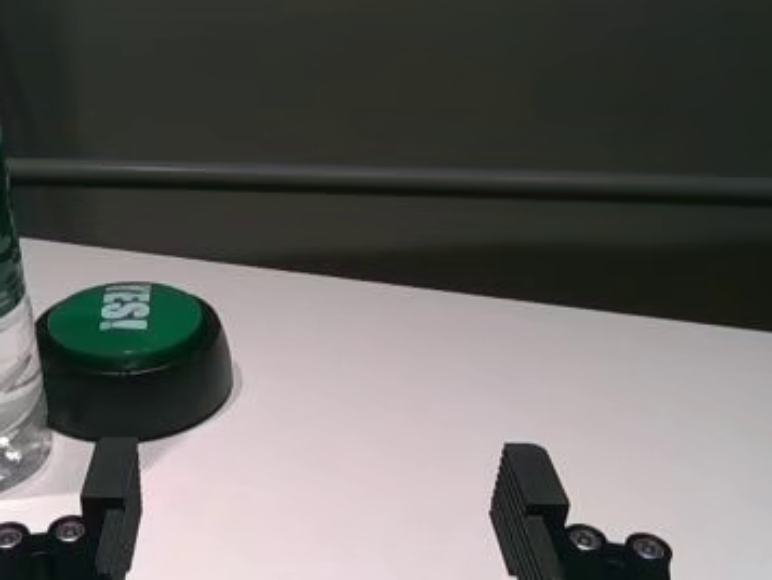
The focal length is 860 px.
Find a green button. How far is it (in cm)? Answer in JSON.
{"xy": [124, 323], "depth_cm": 35.2}
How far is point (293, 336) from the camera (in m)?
0.42
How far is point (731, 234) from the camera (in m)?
0.89
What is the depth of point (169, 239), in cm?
103.0
